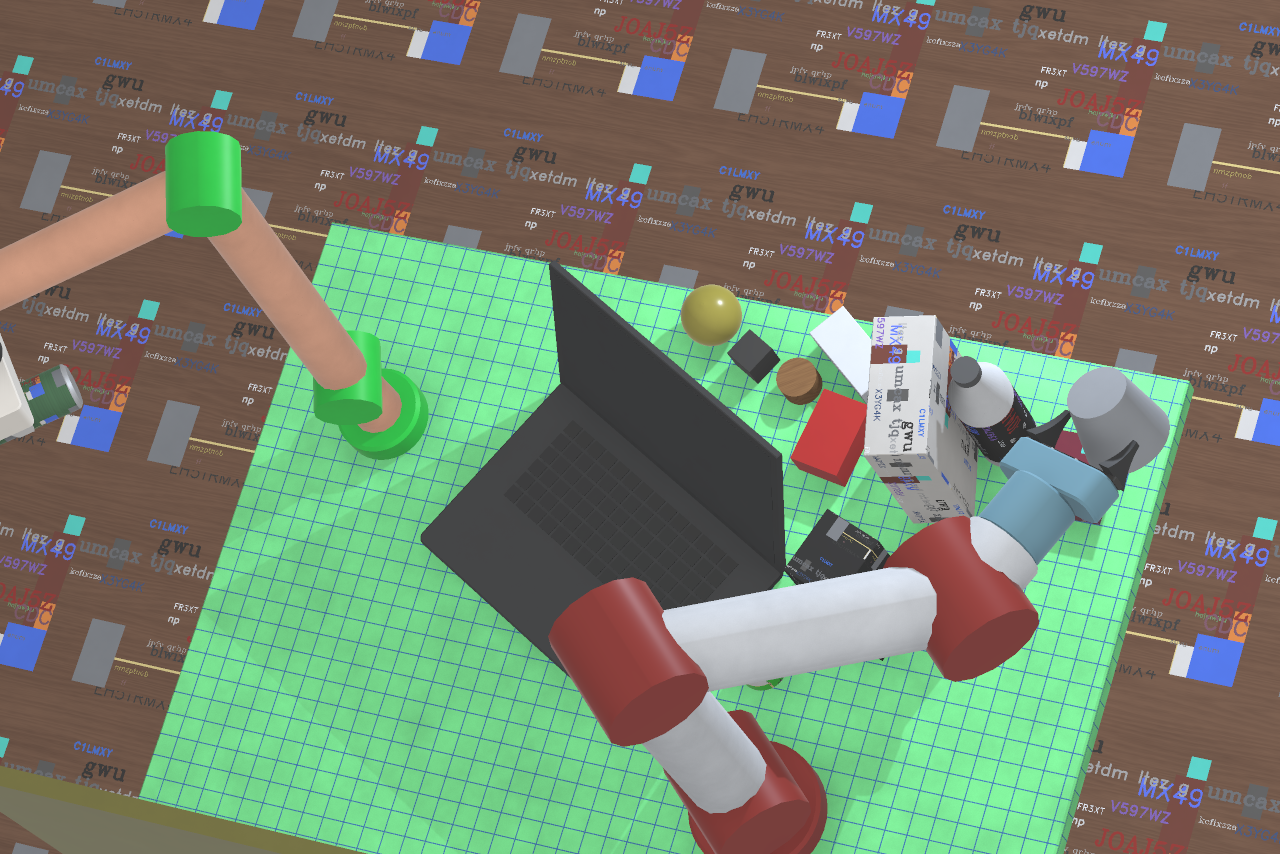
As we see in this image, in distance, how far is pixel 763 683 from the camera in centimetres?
504.2

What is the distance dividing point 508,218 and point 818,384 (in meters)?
1.18

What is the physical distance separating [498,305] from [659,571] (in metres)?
0.39

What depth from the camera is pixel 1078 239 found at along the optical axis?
6004 mm

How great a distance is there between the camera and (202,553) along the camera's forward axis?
6215mm

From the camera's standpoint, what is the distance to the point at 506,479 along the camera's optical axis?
523.0 centimetres

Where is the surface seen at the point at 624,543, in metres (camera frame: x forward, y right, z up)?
(5.160, -0.017, -0.125)

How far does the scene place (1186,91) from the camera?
6.03 metres

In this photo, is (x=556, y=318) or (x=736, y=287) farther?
(x=736, y=287)

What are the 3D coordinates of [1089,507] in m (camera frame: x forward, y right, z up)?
(4.630, 0.433, -0.078)

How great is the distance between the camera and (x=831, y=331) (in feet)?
16.89

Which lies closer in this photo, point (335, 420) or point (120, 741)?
point (335, 420)

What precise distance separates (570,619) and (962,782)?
23.86 inches

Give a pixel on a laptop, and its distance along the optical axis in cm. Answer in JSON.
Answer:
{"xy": [616, 485], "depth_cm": 518.8}

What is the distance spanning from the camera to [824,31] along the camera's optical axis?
6.21 m

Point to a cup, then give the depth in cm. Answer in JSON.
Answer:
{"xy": [1116, 417], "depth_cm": 466.2}

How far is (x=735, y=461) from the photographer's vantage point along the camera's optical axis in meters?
5.01

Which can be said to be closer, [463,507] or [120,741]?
[463,507]

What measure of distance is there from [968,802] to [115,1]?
2.15 m
